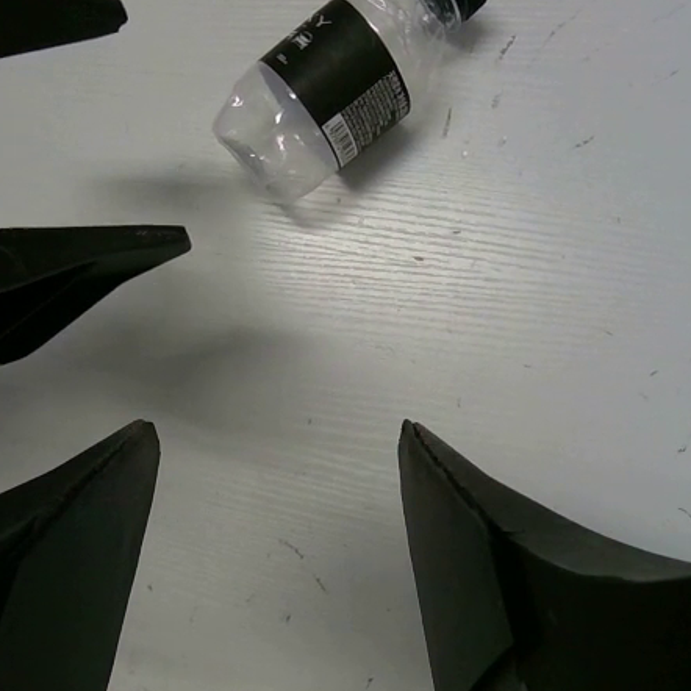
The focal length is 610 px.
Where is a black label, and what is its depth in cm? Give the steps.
Location: (332, 60)
Edges: (303, 25), (382, 132)
Size in pixels = √((382 − 303)² + (132 − 25)²) = 133 px
Actual size ≈ 5.6 cm
Distance from the camera = focal length × actual size ÷ size in pixels = 610 × 5.6 ÷ 133 = 25.7 cm
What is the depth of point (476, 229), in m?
0.300
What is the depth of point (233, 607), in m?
0.327
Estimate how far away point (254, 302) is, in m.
0.326
